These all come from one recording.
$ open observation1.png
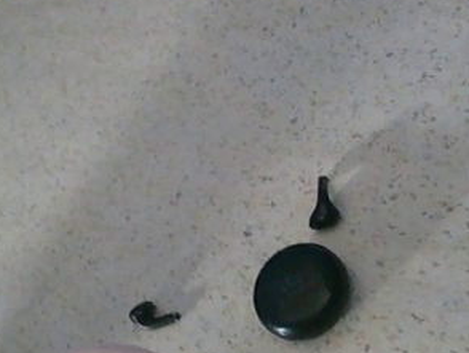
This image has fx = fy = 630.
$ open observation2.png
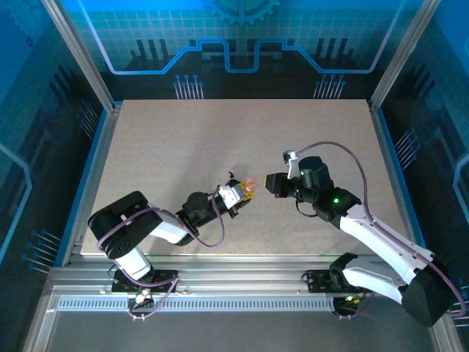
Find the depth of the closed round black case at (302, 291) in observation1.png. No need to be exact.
around 30 centimetres
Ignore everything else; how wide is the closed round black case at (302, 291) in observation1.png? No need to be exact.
around 5 centimetres
